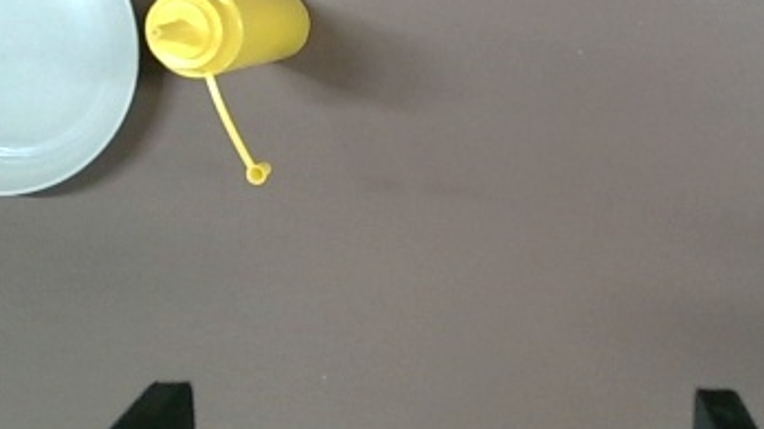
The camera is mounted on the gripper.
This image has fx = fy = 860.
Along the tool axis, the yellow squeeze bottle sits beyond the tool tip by 10.8 inches.
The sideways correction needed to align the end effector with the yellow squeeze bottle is 5.4 inches to the left.
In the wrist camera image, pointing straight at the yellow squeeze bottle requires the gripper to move up.
